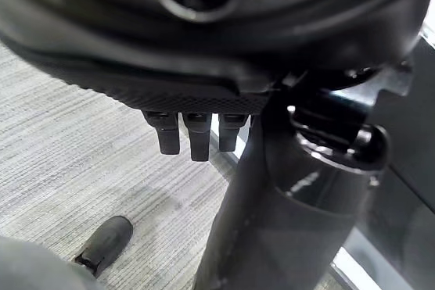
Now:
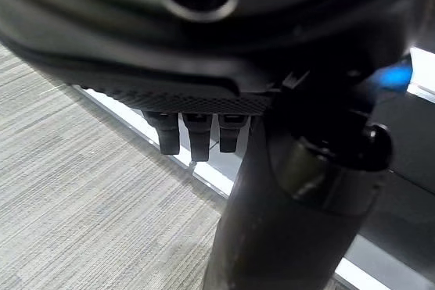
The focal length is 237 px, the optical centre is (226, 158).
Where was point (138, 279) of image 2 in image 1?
[86, 176]
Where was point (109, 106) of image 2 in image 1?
out of view
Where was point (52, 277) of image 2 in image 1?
out of view
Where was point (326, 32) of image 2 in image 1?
on the gripper
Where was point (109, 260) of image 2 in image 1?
[56, 152]
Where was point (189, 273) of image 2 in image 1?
[141, 181]
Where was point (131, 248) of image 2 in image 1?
[83, 146]
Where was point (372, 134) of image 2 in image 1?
on the gripper
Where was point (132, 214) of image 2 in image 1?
[88, 113]
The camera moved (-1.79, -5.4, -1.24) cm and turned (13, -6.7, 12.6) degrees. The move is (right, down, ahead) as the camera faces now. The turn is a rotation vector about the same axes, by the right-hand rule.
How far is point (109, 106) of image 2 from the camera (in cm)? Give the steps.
Match in image 1: out of view, so can't triangulate
Depth ≈ 67.7 cm
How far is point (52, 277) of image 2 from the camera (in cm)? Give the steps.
Match in image 1: out of view, so can't triangulate
Depth ≈ 52.8 cm
